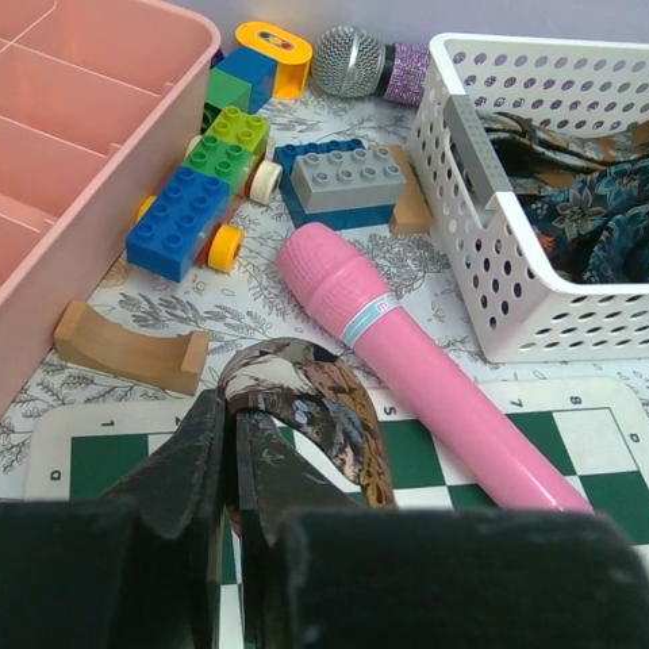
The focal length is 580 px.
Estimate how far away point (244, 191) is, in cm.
37.0
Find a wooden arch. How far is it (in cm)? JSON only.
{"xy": [130, 354], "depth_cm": 30.6}
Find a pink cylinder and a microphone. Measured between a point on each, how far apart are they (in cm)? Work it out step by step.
Pink cylinder: pixel (421, 364), depth ~ 29.3 cm
Microphone: pixel (360, 61), depth ~ 42.4 cm
Difference across the image ~ 21.4 cm
Depth difference = 42.4 - 29.3 = 13.1 cm
Total distance = sqrt(difference across the image**2 + depth difference**2) = sqrt(21.4**2 + 13.1**2) = 25.1 cm
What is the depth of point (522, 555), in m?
0.032
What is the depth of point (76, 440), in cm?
28.7
